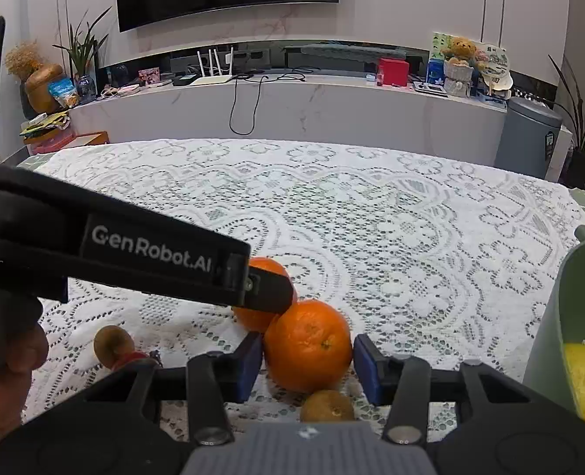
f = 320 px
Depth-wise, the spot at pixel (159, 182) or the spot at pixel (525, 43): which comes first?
spot at pixel (159, 182)
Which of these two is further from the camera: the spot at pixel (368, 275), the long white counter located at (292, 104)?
long white counter located at (292, 104)
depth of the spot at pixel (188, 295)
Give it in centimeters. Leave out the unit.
8.4
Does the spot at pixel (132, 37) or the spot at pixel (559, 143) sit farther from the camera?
spot at pixel (132, 37)
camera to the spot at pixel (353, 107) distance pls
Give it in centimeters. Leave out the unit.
135.9
